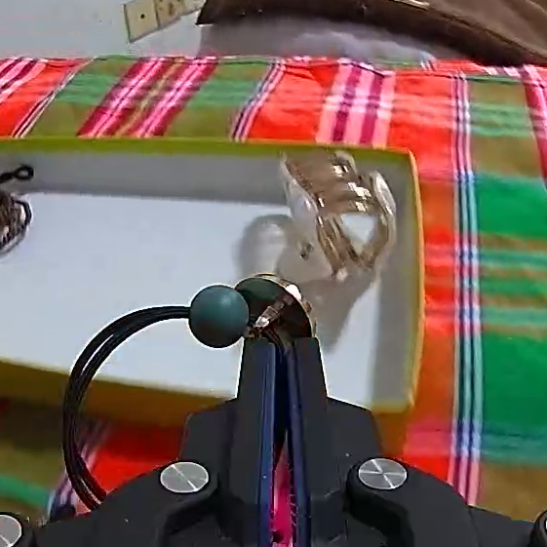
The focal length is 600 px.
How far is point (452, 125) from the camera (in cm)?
36.4
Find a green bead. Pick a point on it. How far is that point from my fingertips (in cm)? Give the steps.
Where the fingertips would meet: pixel (279, 373), depth ≈ 12.9 cm
Green bead: pixel (220, 312), depth ≈ 12.4 cm
Ahead = object depth - fingertip depth = 12.4 - 12.9 = -0.5 cm
Right of the fingertips ≈ -1.2 cm
Down from the fingertips ≈ -1.5 cm
Straight-line distance = √(ahead² + right² + down²) = √((-0.5)² + (-1.2)² + (-1.5)²) = 2.0 cm
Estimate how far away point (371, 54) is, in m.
0.50
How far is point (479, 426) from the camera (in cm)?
20.2
